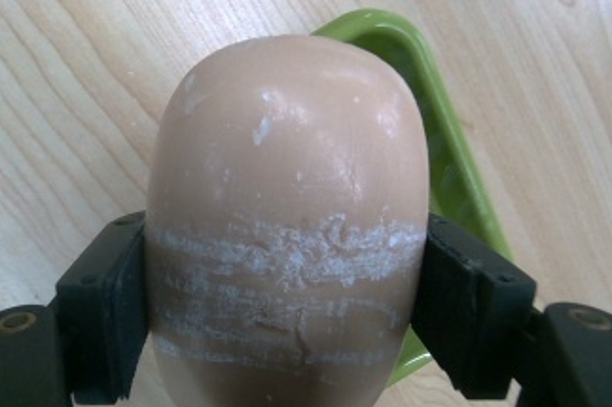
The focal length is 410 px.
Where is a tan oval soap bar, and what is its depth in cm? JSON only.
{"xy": [285, 222], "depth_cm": 6.9}
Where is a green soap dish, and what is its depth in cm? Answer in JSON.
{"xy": [372, 29], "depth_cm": 11.9}
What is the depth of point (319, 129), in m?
0.067
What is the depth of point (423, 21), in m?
0.163
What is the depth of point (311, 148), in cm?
6.7
